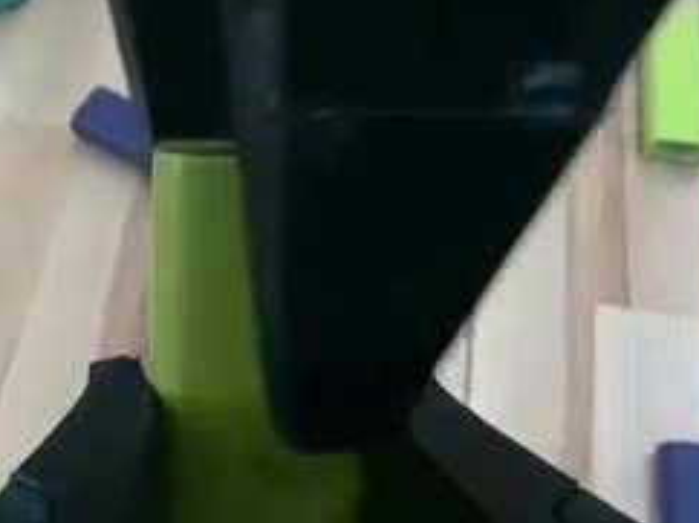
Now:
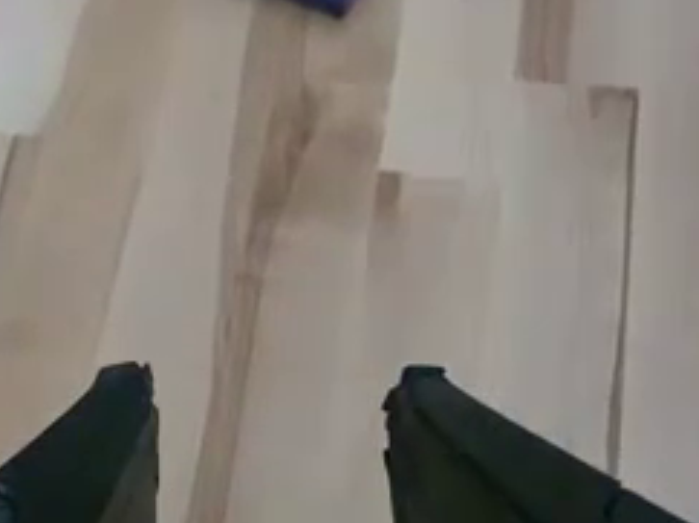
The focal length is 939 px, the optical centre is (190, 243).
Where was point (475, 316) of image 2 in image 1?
hidden
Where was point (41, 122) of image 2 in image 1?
out of view
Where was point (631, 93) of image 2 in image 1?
hidden
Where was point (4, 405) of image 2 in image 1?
out of view
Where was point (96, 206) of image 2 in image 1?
out of view
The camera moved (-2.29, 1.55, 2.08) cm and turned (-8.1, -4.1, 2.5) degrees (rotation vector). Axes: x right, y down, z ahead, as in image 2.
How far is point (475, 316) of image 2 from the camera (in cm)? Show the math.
In image 1: hidden, so can't triangulate
Depth: about 31.8 cm
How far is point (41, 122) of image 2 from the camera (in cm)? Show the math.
In image 1: out of view, so can't triangulate
Depth: about 37.8 cm
